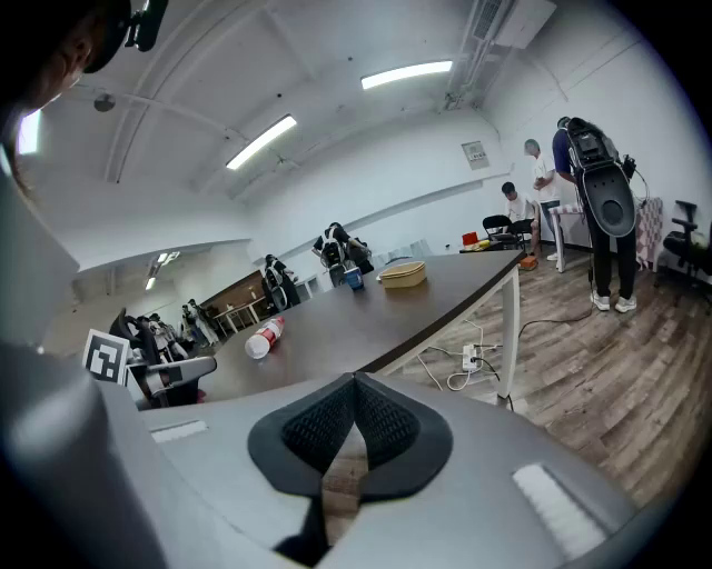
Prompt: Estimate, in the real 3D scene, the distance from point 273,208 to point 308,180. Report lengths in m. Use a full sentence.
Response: The Euclidean distance from point 273,208 to point 308,180 measures 1.02 m.

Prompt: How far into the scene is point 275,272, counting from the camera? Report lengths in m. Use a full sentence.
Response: The camera sees point 275,272 at a depth of 3.02 m.

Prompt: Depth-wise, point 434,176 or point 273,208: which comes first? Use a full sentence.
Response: Of point 434,176 and point 273,208, the lower depth value goes to point 434,176.

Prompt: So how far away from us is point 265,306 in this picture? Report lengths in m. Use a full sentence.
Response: The camera is separated from point 265,306 by 4.00 m.

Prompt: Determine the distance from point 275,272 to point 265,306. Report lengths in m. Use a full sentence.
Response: The distance of point 275,272 from point 265,306 is about 1.47 m.

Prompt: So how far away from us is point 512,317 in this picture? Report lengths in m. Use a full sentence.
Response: Seen from the camera, point 512,317 lies at a depth of 0.50 m.

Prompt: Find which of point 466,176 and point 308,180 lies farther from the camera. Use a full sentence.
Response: Of point 466,176 and point 308,180, the one with the larger depth is point 308,180.

